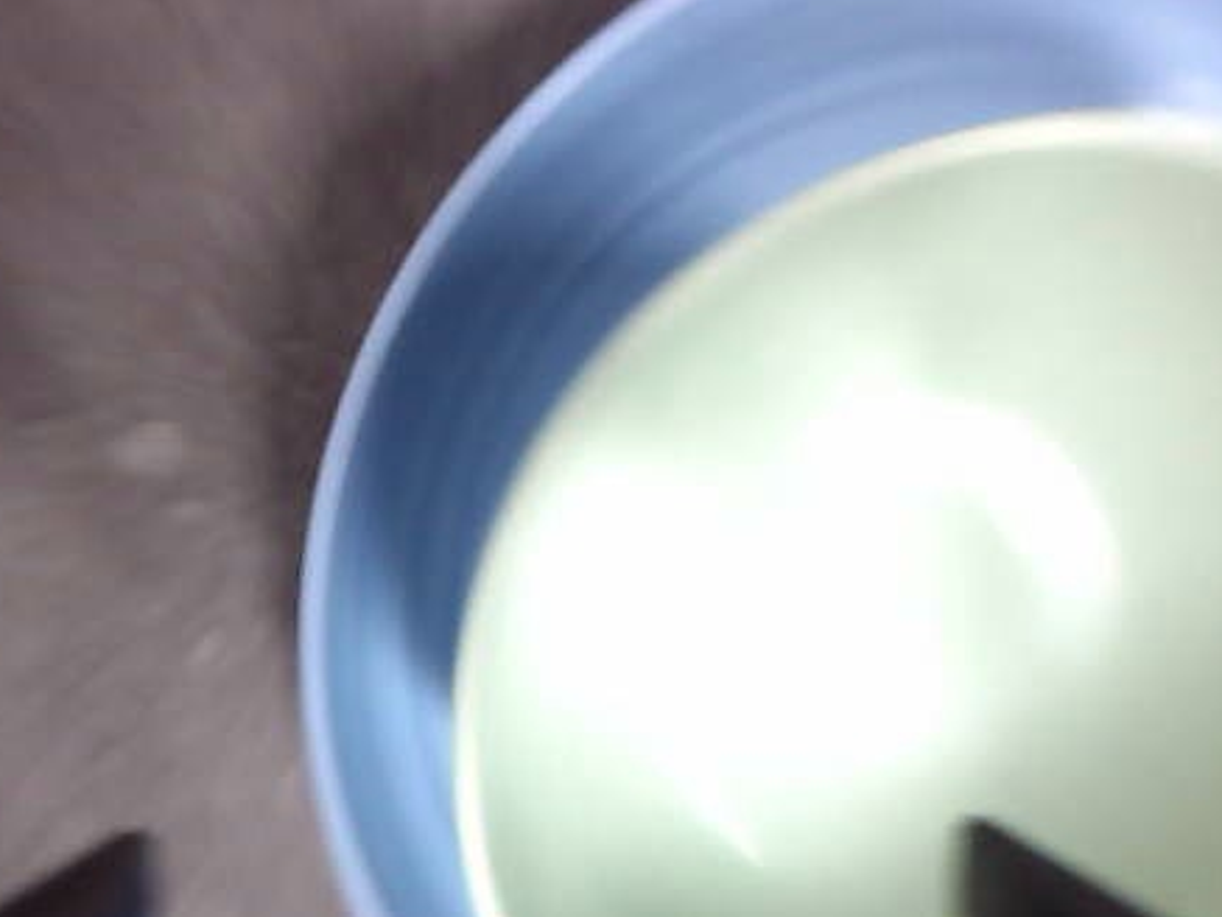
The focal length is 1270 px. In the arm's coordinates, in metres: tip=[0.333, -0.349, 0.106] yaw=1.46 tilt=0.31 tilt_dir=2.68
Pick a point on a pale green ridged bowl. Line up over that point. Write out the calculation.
Pale green ridged bowl: at (960, 669)
Spot straight below the gripper: (534, 763)
Gap right in the image ≈ 0.070 m
Gap up in the image ≈ 0.006 m
Image right, in the arm's axes = (cos(yaw), sin(yaw)) = (cos(1.46), sin(1.46)) = (0.111, 0.994)
Image up, in the arm's axes = (-sin(yaw), cos(yaw)) = (-0.994, 0.111)
Move = gap right × image right + gap up × image up = 0.070 × (0.111, 0.994) + 0.006 × (-0.994, 0.111) = (0.002, 0.070) m
Goal = tip + move = (0.333, -0.349) + (0.002, 0.070) = (0.335, -0.279) m
Length of the move = √(0.002² + 0.070²) = 0.070 m
Lined up before moving (within 0.02 m)? 0.070 ≥ 0.02, so no
